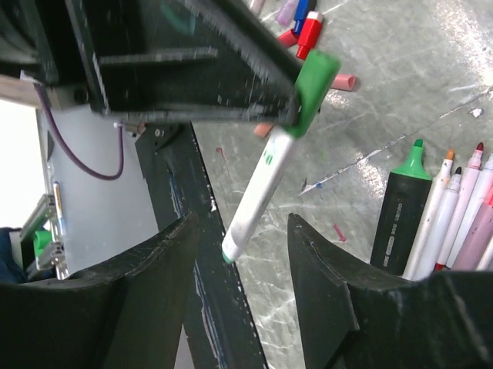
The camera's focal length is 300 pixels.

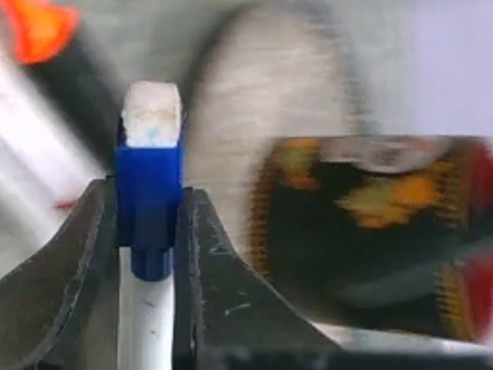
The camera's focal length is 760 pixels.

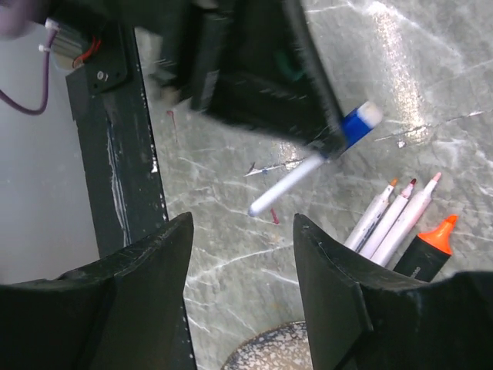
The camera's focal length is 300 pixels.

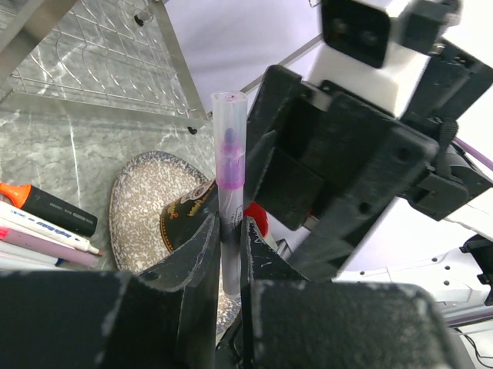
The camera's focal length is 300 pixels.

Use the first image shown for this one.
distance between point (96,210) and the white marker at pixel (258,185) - 52.6 cm
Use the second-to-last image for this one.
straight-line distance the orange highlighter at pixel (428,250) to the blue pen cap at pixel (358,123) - 13.7 cm
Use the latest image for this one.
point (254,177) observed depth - 19.4 cm
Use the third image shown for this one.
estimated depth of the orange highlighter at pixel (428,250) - 23.1 cm
